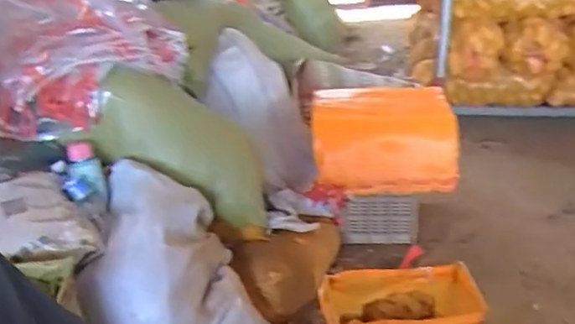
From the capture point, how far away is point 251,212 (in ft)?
6.373

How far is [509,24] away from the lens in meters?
2.725

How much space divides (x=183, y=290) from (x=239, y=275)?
26.3cm

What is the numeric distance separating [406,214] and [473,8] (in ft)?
3.349

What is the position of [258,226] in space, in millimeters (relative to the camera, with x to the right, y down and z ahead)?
(-92, 204, 1923)

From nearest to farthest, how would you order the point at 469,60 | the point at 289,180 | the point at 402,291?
1. the point at 402,291
2. the point at 289,180
3. the point at 469,60

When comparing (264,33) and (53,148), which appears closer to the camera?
(53,148)

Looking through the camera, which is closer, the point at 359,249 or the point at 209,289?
the point at 209,289

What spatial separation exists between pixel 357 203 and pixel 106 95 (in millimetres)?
1020

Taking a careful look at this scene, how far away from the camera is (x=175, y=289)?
5.088ft

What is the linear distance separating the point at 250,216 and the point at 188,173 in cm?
25.5

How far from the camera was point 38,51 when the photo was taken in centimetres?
166.6

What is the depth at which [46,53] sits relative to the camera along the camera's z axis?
1671mm

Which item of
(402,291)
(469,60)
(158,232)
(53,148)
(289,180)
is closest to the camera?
(402,291)

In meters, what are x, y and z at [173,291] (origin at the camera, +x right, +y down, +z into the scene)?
(-0.291, 0.332, 1.547)

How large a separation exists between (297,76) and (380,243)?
947mm

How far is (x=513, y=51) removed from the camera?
9.072ft

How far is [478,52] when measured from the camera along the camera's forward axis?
9.056 ft

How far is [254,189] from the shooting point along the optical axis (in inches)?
79.42

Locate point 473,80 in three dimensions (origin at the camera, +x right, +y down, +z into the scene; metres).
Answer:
(0.870, -0.383, 2.828)

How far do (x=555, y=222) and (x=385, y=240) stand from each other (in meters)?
0.684

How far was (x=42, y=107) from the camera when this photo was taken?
1.685 metres

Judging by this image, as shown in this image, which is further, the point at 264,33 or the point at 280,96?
the point at 264,33
